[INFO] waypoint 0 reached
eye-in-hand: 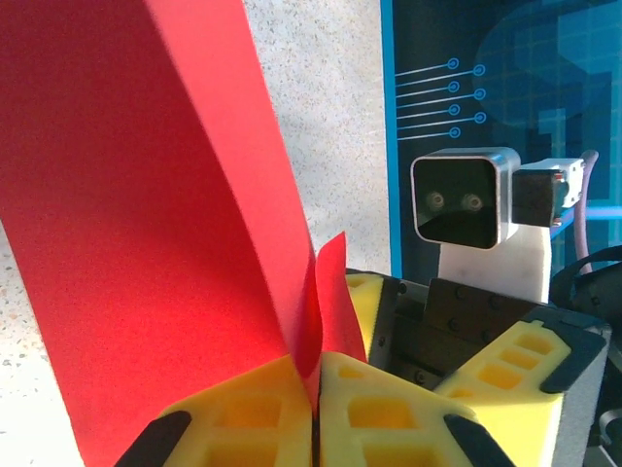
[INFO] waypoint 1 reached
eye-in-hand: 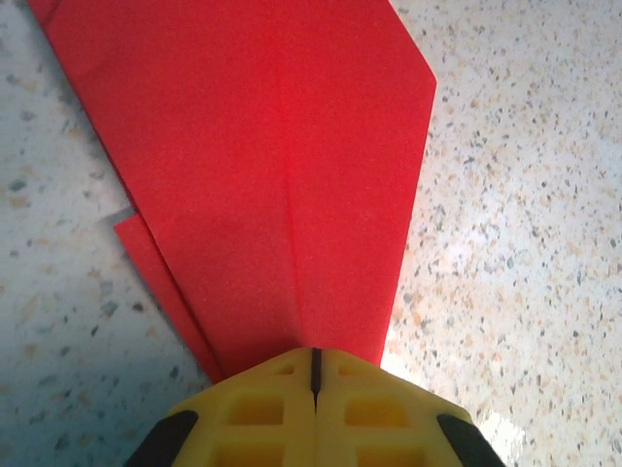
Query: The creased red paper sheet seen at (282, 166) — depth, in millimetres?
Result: 100 mm
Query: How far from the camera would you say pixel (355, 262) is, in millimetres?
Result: 106 mm
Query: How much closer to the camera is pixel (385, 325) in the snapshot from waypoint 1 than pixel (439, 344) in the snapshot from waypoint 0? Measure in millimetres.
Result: 72 mm
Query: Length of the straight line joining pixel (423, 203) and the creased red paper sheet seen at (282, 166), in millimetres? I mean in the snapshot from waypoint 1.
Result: 48 mm
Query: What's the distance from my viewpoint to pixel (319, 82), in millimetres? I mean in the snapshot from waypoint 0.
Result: 413 mm
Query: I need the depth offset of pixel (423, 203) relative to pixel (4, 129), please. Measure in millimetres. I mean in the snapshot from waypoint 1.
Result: 41 mm
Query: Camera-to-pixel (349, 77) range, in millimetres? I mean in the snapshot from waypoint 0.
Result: 480 mm
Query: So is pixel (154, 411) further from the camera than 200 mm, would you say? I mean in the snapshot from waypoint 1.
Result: nope
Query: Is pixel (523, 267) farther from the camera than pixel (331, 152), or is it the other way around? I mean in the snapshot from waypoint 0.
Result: pixel (331, 152)
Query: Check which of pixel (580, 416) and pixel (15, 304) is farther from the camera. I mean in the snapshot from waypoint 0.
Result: pixel (15, 304)
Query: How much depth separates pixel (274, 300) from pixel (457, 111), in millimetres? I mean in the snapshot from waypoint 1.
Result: 38 mm
